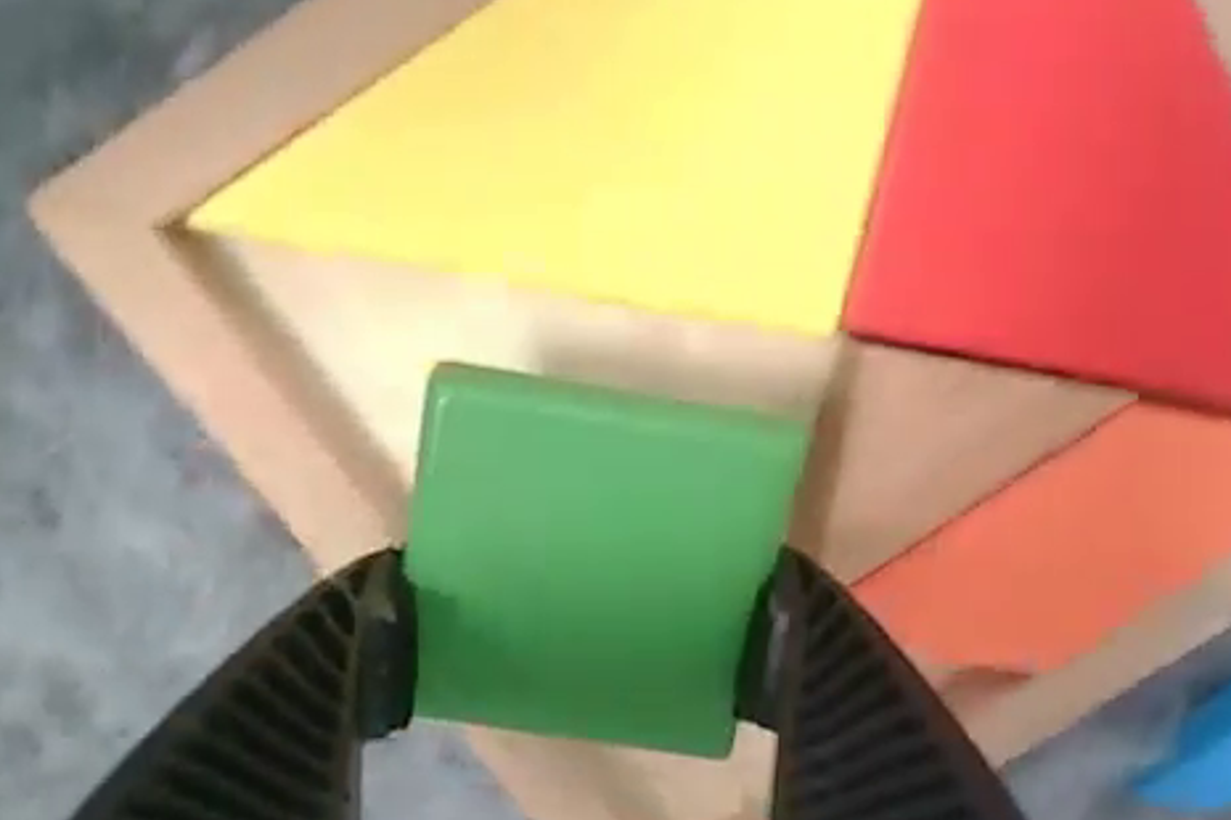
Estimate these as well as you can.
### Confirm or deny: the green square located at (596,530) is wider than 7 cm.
nope

